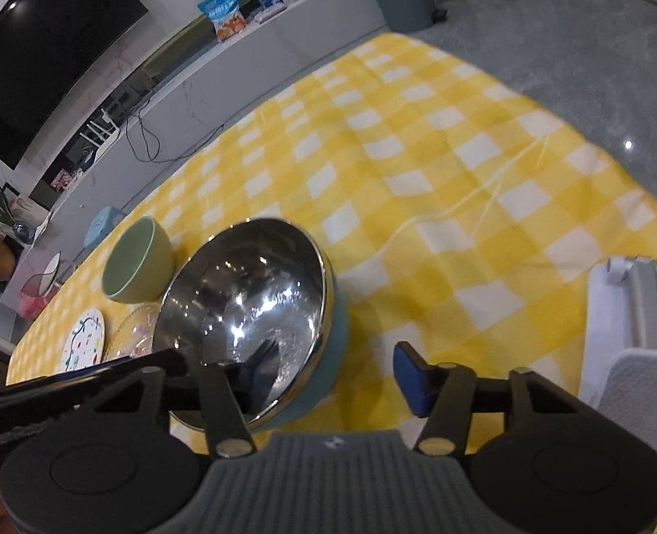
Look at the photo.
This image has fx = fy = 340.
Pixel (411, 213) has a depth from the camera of 236 millimeters.
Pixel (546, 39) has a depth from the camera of 825 millimeters.
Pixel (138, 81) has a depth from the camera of 1396 millimeters.
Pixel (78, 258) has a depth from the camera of 1673 millimeters.
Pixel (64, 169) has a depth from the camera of 1576 millimeters.
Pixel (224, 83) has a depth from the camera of 1358 millimeters.
